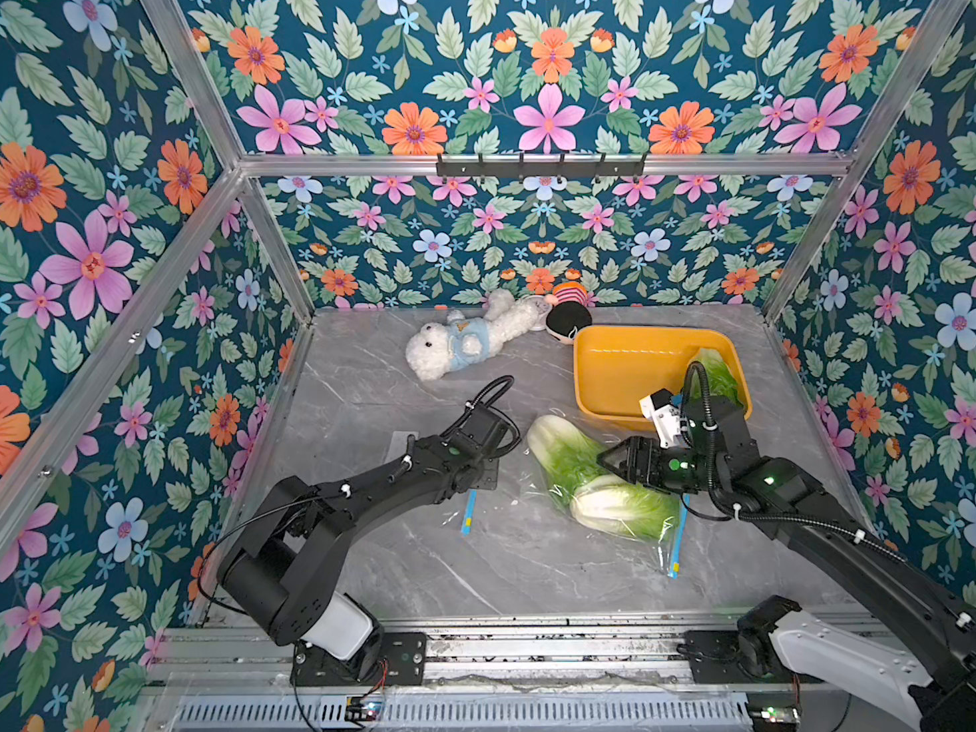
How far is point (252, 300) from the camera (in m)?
1.05
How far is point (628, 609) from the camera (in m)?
0.80
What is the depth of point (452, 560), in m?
0.85
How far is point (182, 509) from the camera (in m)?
0.83
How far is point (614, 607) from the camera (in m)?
0.81
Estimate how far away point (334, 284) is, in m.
1.20
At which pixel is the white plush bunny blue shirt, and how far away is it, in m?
(433, 350), 1.040 m
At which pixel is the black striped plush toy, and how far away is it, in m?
(568, 311), 1.134 m
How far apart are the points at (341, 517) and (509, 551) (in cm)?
47.0
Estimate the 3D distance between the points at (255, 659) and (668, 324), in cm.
105.9
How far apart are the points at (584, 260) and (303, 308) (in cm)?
71.1
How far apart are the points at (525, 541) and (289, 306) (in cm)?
80.9
